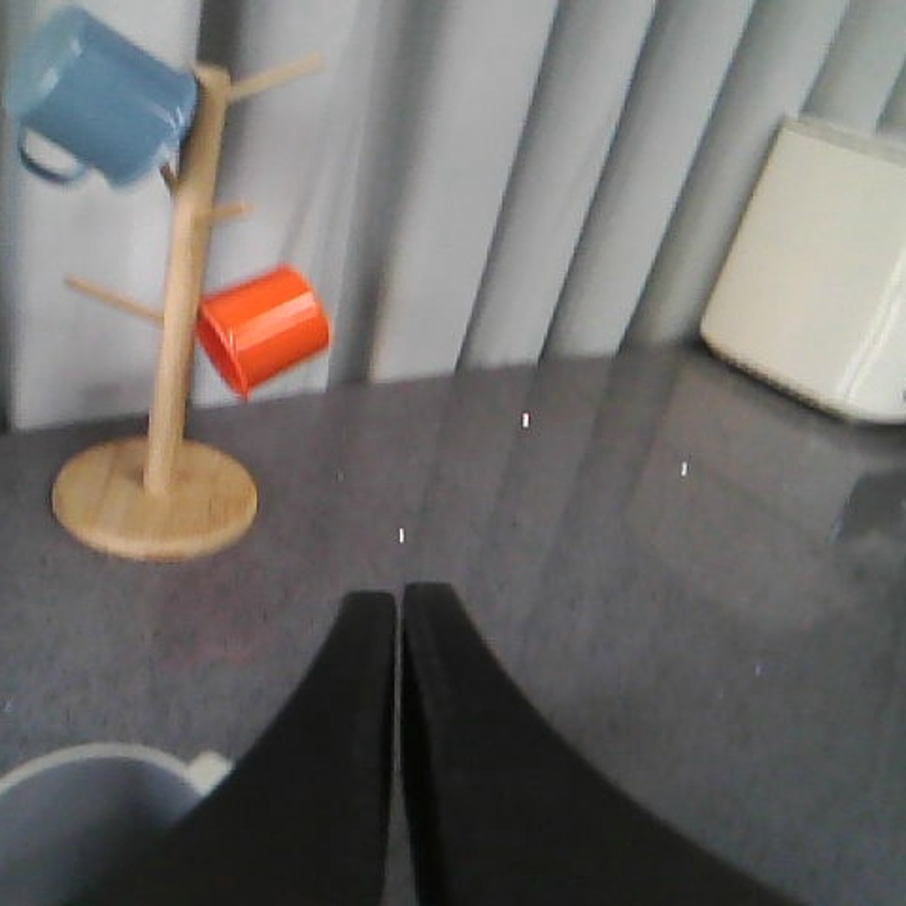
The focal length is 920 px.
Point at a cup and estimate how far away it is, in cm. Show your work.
Position in the image: (83, 89)
Edges: (14, 65), (168, 157)
Size in the image = √((168 - 14)² + (157 - 65)²) = 179 px
Real size ≈ 8.6 cm
Depth = focal length × real size / size in the image = 920 × 8.6 / 179 = 44.2 cm
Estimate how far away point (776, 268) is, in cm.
97.8
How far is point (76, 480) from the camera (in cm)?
60.4
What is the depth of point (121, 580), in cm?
54.2
